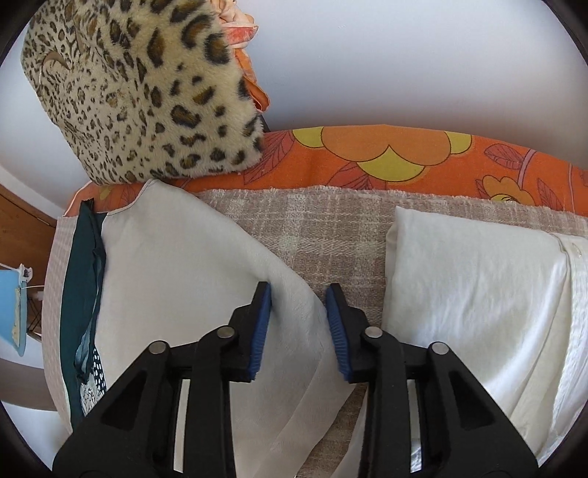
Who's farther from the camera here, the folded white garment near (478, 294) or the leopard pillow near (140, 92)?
leopard pillow
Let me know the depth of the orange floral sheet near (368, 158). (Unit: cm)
15.7
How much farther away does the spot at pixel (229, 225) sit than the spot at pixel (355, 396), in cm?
5.4
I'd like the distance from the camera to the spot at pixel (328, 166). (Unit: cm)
16.2
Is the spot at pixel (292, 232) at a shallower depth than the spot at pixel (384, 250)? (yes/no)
No.
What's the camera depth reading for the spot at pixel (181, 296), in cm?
14.8
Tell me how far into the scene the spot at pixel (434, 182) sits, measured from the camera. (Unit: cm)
13.7
